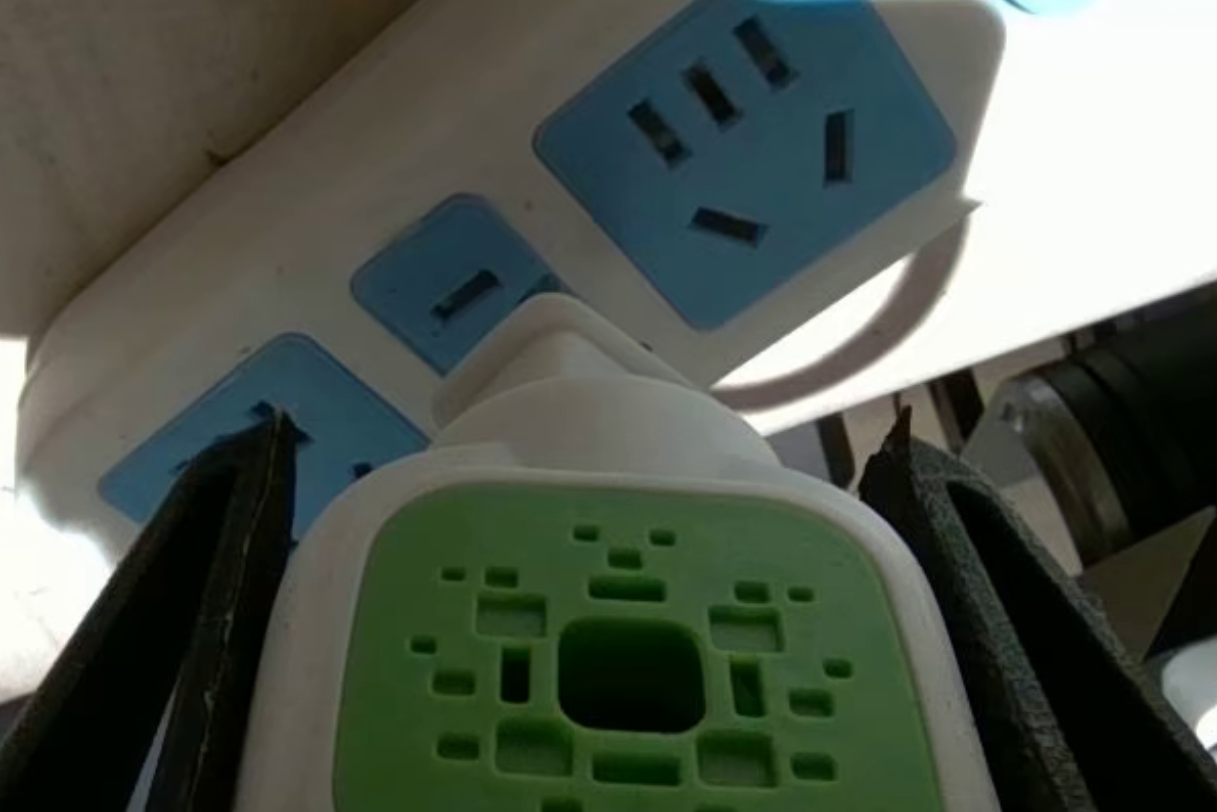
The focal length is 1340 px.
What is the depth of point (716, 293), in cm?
16.3
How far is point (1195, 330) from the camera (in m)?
0.461
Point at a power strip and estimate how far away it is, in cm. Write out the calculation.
Pixel: (649, 129)
Edges: (400, 18), (712, 378)
Apparent size = √((712 - 400)² + (378 - 18)²) = 476 px
Physical size ≈ 5.8 cm
Depth = focal length × physical size / apparent size = 1340 × 5.8 / 476 = 16.3 cm
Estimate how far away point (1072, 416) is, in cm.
45.4
